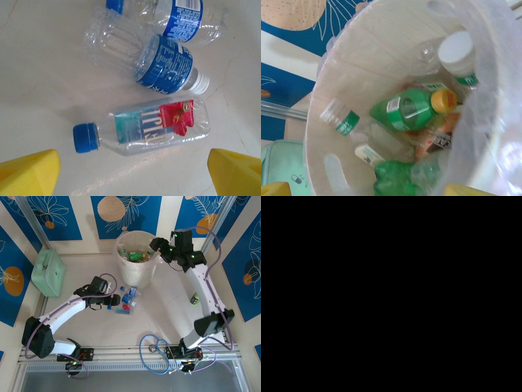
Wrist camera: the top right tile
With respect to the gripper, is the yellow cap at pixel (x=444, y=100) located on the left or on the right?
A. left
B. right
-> B
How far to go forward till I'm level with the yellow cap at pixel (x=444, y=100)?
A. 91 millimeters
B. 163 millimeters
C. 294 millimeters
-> B
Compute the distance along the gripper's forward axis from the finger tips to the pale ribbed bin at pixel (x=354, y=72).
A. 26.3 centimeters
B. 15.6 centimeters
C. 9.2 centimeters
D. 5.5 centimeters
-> A
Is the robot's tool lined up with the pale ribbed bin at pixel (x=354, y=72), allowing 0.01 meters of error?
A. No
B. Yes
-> A
